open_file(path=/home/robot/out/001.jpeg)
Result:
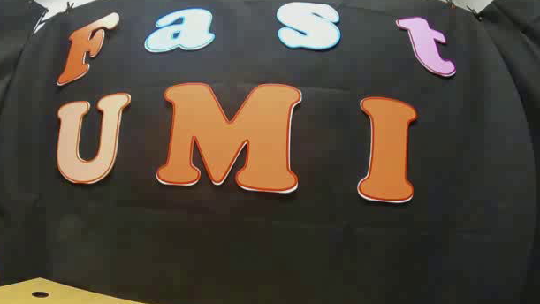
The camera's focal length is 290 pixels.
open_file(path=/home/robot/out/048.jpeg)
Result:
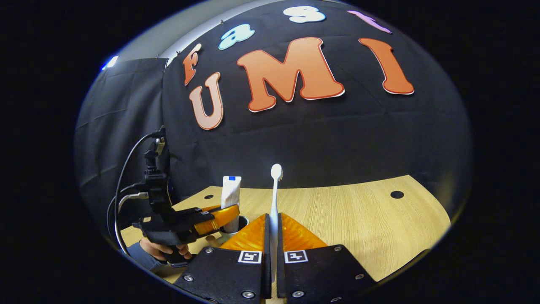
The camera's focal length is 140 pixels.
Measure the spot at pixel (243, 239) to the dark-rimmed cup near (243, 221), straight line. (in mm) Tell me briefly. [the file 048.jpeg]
About 217 mm.
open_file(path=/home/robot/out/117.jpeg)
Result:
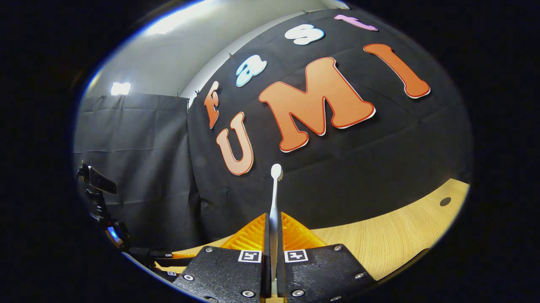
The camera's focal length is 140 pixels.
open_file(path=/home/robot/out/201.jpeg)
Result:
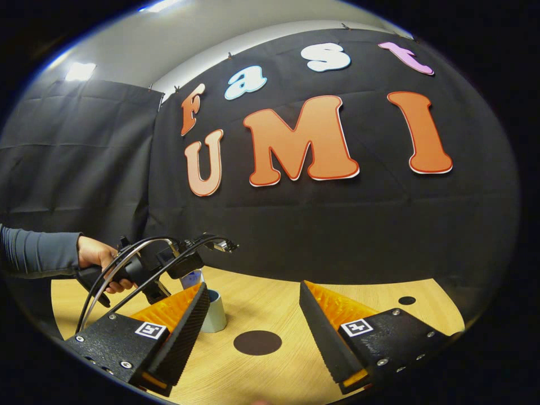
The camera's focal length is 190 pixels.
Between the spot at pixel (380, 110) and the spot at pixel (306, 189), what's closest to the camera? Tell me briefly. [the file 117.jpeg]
The spot at pixel (380, 110), by the look of it.
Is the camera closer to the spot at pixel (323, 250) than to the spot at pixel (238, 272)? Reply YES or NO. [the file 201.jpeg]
YES
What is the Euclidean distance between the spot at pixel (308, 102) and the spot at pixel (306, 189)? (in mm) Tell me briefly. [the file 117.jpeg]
Straight line: 356 mm.
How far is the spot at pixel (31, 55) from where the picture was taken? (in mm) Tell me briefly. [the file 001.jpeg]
The camera is 839 mm from the spot at pixel (31, 55).
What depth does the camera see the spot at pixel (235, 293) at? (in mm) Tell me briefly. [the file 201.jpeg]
Roughly 484 mm from the viewpoint.
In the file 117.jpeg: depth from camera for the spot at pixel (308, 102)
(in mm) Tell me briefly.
About 421 mm.
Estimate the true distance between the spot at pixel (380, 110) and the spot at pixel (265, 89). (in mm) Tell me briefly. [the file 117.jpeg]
Somewhere around 467 mm.
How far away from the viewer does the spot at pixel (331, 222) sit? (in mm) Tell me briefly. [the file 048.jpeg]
Maybe 293 mm.
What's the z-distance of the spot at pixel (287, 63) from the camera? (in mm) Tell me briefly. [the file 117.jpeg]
Close to 449 mm.
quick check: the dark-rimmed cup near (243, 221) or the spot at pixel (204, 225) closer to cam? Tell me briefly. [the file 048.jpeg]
The spot at pixel (204, 225), by the look of it.
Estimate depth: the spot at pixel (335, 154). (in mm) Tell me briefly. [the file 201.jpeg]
Maybe 478 mm.
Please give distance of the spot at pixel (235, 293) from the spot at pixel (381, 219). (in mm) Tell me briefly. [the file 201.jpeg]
I'd say 497 mm.
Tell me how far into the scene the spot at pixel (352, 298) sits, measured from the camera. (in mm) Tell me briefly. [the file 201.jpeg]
Roughly 396 mm.
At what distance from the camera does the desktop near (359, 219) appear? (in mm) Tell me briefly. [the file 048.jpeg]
Maybe 263 mm.
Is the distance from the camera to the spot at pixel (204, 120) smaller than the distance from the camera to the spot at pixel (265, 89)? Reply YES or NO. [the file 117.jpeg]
NO
